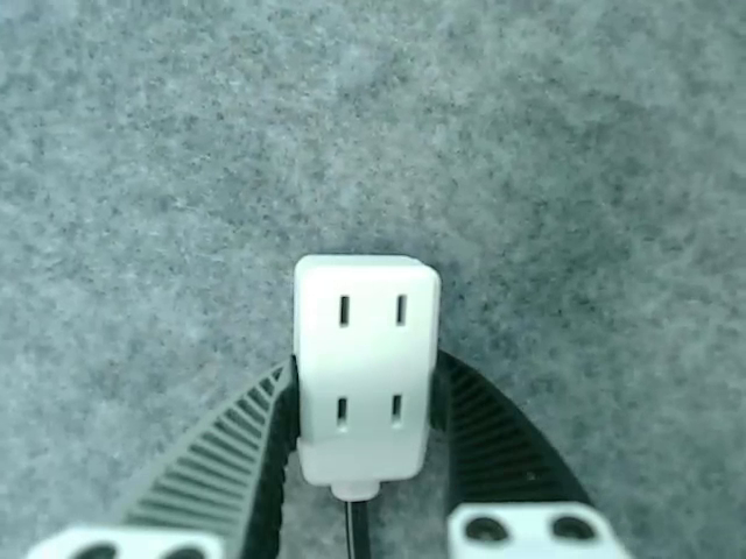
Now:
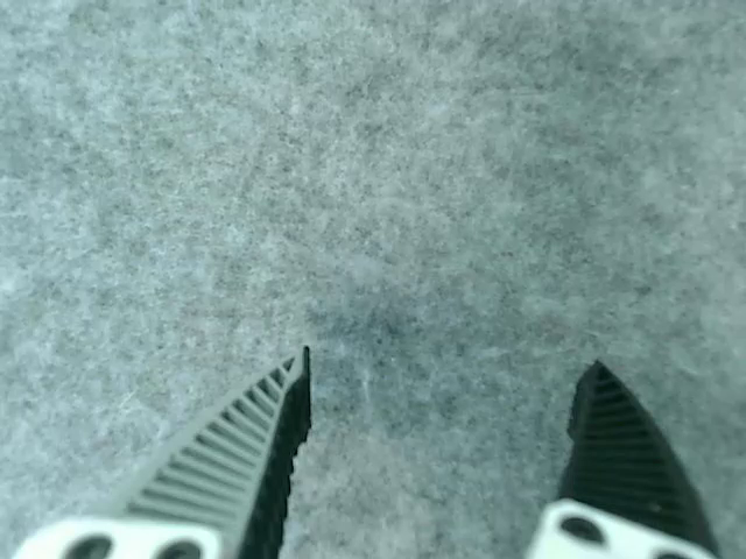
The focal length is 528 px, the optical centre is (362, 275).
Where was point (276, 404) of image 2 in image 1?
on the gripper
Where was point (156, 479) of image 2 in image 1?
on the gripper
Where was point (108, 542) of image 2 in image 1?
on the gripper
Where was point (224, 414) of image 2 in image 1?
on the gripper
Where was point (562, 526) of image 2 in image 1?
on the gripper
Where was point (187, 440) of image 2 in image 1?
on the gripper
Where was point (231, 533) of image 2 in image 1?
on the gripper
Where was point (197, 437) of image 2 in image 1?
on the gripper
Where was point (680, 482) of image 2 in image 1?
on the gripper
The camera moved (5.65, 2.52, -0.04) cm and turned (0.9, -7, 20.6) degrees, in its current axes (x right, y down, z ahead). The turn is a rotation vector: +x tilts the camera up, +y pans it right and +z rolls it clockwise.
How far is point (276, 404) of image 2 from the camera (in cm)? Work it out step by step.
Same point in image 1: it moves with the camera, so can't triangulate
Depth ≈ 10.3 cm
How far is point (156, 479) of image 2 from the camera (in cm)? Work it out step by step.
Same point in image 1: it moves with the camera, so can't triangulate
Depth ≈ 8.4 cm
